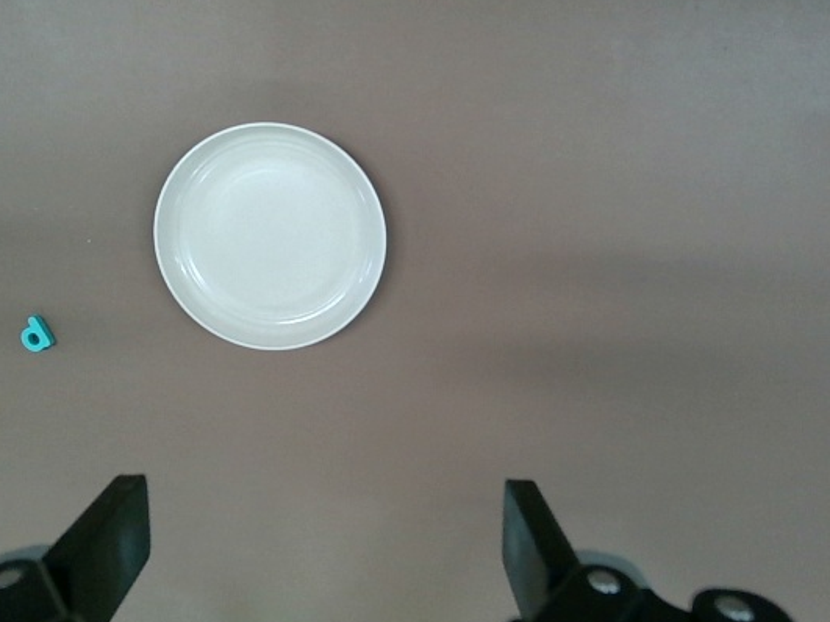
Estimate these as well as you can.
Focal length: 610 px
offset to the plate at pixel x=271, y=243, gripper frame:
0.075m to the left, 0.042m up and 0.385m forward
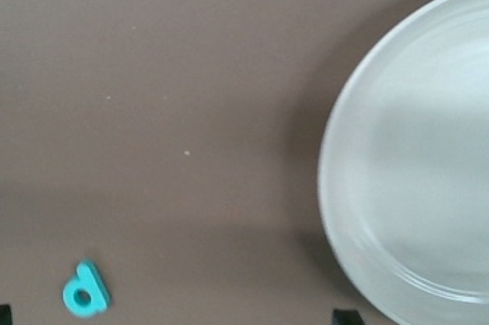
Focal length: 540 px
offset to the plate at pixel x=486, y=170, gripper frame:
0.160m to the right, 0.020m up and 0.128m forward
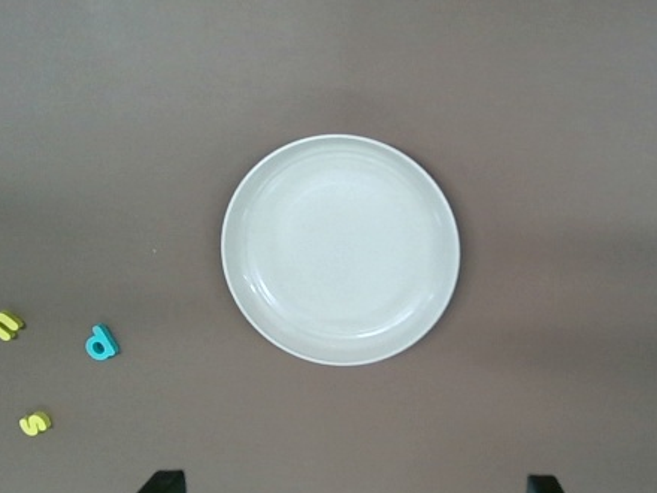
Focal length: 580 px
offset to the plate at pixel x=341, y=241, gripper frame:
0.036m to the left, 0.051m up and 0.346m forward
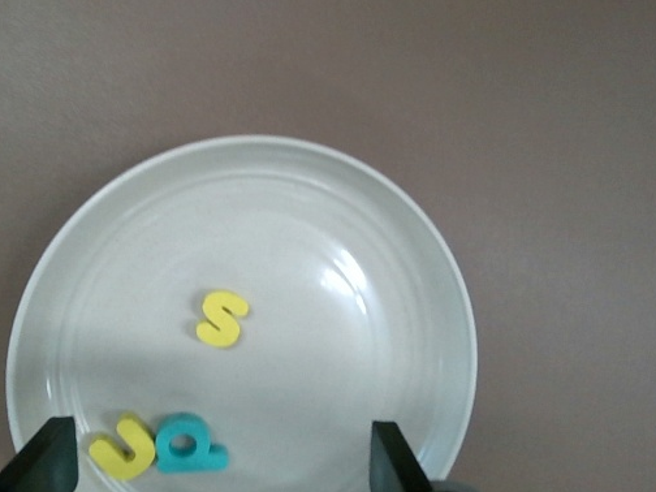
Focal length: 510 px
offset to the plate at pixel x=357, y=328, gripper frame:
0.057m to the right, 0.013m up and 0.076m forward
